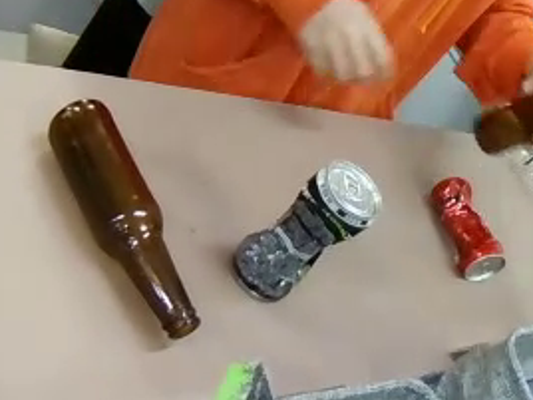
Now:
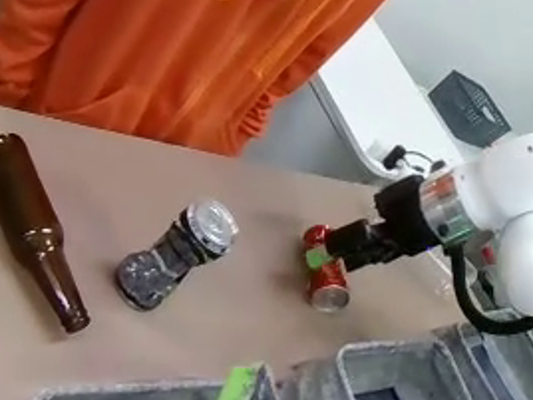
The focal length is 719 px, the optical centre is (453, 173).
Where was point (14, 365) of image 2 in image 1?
[104, 385]
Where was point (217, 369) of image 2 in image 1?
[365, 372]
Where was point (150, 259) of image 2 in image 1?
[274, 239]
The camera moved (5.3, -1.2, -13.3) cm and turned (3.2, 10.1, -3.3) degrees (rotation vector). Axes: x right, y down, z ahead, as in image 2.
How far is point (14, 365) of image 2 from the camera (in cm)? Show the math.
Match in image 1: (104, 385)
Lens distortion: too large to triangulate
Depth ≈ 50.0 cm
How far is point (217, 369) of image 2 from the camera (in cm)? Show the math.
Match in image 1: (365, 372)
Lens distortion: too large to triangulate
Depth ≈ 71.2 cm
